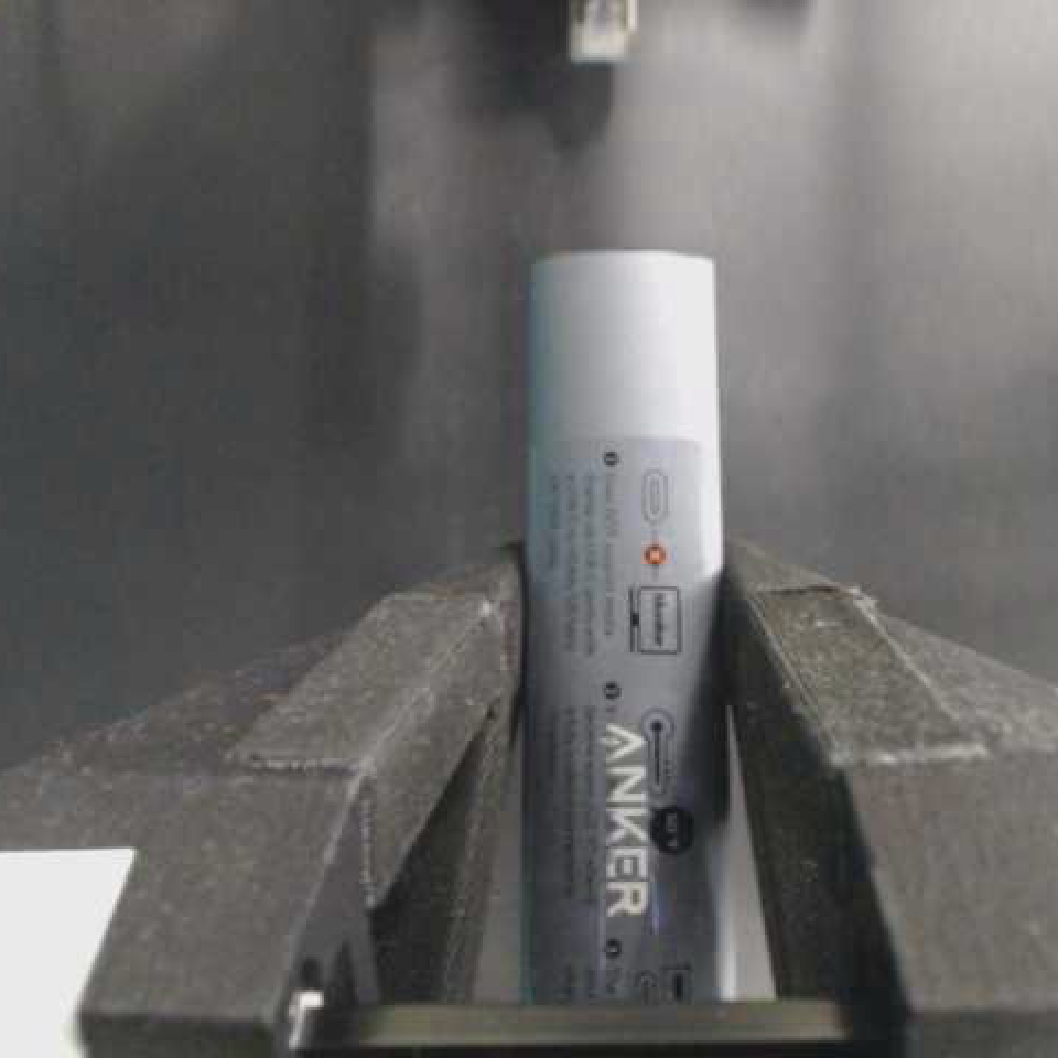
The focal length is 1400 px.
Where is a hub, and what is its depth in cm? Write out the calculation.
Position in the image: (622, 419)
Opposite edges: (525, 627), (713, 627)
Apparent size = 713 - 525 = 188 px
Physical size ≈ 1.9 cm
Depth = focal length · physical size / apparent size = 1400 · 1.9 / 188 = 14.1 cm
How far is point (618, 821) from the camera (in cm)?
13.5
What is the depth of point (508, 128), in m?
0.272
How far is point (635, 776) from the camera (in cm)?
13.6
